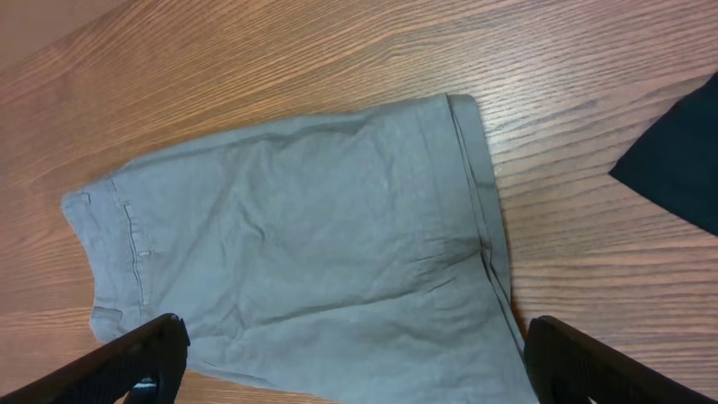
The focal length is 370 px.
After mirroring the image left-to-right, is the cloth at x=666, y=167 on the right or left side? left
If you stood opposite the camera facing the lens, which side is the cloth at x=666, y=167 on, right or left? left
